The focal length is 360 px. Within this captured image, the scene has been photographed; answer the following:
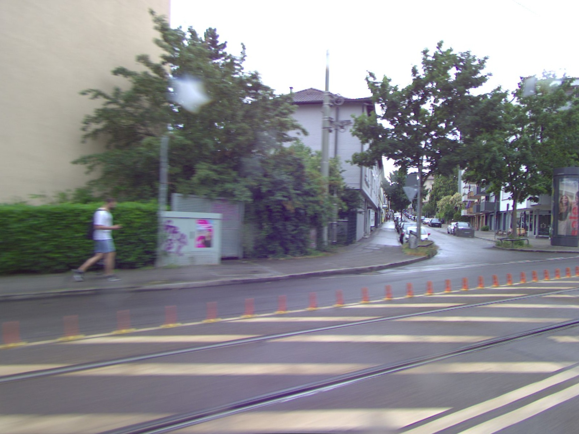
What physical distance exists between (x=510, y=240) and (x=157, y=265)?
23183 millimetres

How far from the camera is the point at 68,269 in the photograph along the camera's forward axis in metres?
8.03

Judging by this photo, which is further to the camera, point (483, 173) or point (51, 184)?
point (483, 173)

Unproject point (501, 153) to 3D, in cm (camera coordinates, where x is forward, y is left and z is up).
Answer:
(2310, -1394, 402)

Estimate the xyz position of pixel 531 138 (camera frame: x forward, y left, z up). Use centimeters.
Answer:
(2253, -1557, 486)

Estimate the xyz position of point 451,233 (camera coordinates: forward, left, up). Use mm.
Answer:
(38876, -17927, -1801)

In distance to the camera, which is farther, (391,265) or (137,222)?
(391,265)

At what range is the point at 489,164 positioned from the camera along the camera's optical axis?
74.8 ft

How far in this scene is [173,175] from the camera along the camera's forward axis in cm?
1254

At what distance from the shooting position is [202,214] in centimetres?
1106

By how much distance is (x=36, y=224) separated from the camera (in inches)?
347

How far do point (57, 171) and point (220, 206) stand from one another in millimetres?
5698

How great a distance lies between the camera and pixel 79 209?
9.32 meters

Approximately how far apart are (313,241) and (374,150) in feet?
23.2

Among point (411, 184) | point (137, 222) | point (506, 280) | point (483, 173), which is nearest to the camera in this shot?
point (506, 280)

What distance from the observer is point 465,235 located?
36.6m

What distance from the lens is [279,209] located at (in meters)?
13.3

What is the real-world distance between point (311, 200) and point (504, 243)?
54.8 ft

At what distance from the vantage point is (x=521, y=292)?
744cm

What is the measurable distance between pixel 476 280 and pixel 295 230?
6.93 meters

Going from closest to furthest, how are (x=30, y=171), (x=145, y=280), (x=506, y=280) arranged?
(x=145, y=280), (x=506, y=280), (x=30, y=171)

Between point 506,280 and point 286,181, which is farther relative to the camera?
point 286,181

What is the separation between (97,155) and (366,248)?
12.0 meters
